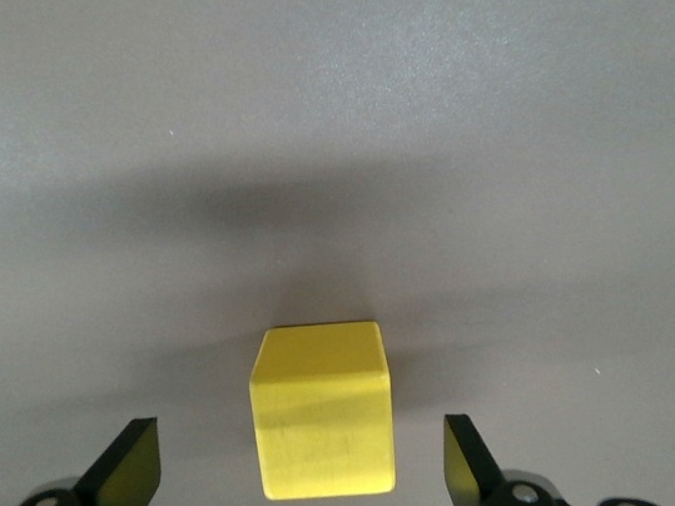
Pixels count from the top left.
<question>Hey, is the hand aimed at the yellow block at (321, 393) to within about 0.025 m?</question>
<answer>yes</answer>
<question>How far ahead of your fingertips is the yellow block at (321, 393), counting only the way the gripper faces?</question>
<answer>0.007 m</answer>
